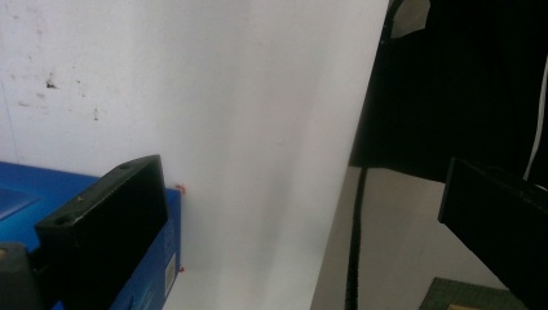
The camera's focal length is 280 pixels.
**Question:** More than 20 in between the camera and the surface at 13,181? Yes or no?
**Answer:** no

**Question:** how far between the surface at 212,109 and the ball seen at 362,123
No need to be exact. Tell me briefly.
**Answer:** This image doesn't seem to have a ball in it.

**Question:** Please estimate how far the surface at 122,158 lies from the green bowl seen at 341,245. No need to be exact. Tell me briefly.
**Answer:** This image doesn't seem to have a green bowl in it.

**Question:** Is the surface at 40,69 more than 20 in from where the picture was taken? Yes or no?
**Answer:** no

